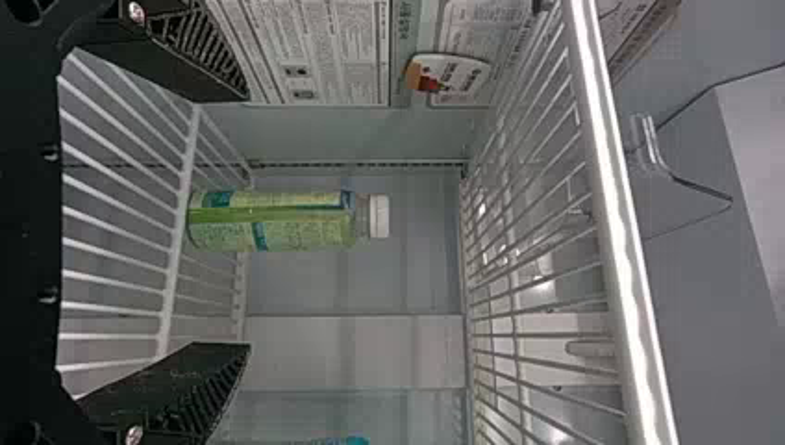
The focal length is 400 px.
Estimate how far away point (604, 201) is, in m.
0.173
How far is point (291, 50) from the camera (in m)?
0.315
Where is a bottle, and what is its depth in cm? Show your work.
Position in the image: (241, 221)
Edge pixels: (187, 221), (387, 221)
Size in the image = 387 - 187 = 200 px
Real size ≈ 17.2 cm
Depth = focal length * real size / size in the image = 400 * 17.2 / 200 = 34.4 cm
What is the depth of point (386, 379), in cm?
46.5
